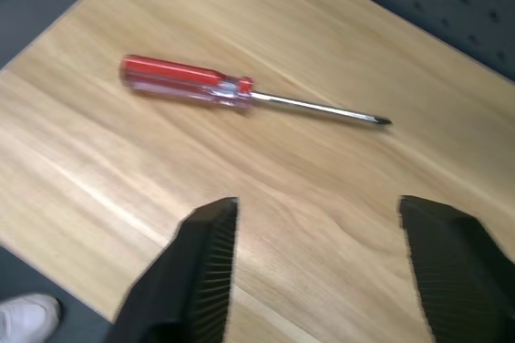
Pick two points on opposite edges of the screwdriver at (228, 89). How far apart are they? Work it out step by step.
Real span ~ 17.9 cm
Edge pixels: (120, 70), (385, 117)
Apparent span = sqrt((385 - 120)**2 + (117 - 70)**2) = 269 px
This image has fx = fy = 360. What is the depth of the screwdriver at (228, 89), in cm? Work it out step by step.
Distance = focal length * real span / apparent span = 360 * 17.9 / 269 = 24.0 cm
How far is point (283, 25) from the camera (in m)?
0.27
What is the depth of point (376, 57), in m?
0.27
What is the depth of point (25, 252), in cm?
20.8
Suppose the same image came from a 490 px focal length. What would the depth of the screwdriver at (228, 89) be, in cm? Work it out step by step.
Distance = focal length * real span / apparent span = 490 * 17.9 / 269 = 32.6 cm
